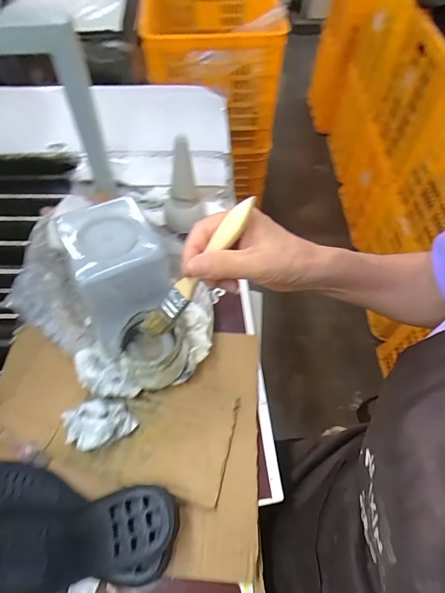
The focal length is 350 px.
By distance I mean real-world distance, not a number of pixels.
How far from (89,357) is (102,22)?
1517mm

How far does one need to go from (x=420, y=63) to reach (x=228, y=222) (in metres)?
1.222

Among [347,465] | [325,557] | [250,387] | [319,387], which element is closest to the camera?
[325,557]

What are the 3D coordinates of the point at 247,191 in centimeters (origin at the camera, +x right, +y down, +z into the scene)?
(10.3, -45.0, 152.7)

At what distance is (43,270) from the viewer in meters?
0.485

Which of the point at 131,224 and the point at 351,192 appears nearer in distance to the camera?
the point at 131,224

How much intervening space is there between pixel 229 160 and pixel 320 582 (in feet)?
2.137

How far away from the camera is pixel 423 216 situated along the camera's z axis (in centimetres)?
105.5

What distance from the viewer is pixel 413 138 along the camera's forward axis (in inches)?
45.00

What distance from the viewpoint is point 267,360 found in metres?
1.255

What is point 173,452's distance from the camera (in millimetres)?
371

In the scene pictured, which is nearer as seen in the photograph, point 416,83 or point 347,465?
point 347,465

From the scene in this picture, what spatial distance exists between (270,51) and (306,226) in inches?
32.52

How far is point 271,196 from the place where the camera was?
5.409 ft

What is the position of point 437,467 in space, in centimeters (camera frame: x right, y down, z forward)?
(10.8, 8.6, 18.1)

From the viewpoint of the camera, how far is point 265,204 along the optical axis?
164.2 cm

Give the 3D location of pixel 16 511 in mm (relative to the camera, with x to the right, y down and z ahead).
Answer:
(-194, 203, 322)

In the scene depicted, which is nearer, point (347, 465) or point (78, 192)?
point (347, 465)

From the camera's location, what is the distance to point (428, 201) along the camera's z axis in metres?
1.038

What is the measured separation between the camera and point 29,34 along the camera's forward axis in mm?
418

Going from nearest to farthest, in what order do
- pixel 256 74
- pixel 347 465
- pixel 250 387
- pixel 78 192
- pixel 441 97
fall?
pixel 347 465, pixel 250 387, pixel 78 192, pixel 441 97, pixel 256 74

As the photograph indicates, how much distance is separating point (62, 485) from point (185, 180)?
416 mm

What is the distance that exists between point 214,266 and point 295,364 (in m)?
1.103
